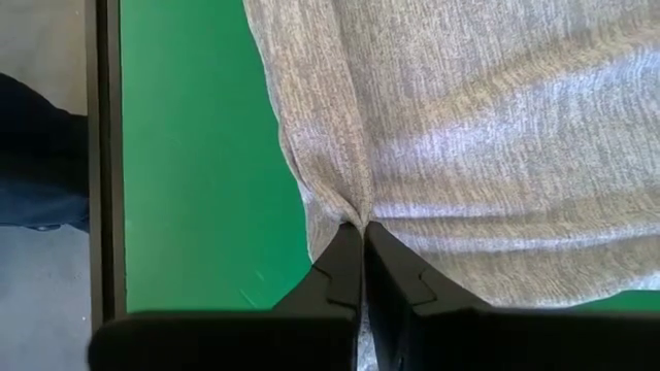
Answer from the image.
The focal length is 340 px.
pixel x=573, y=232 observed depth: 14.4 cm
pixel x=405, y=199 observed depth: 14.3 cm
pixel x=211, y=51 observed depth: 16.7 cm
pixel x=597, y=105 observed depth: 14.4 cm
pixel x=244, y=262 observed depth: 16.0 cm
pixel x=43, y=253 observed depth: 113.5 cm
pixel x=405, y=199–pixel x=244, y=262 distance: 8.1 cm
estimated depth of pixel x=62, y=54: 104.3 cm
